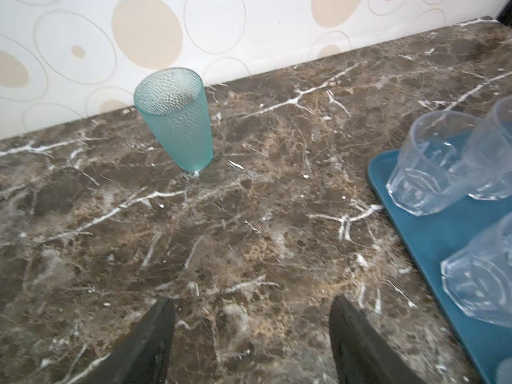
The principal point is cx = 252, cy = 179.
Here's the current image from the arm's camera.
### Work out the vector from the gripper's fingertips to the frosted tumbler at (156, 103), giving x, y, z in meters along the camera axes x right, y up, z backward.
(-0.118, 0.141, -0.186)

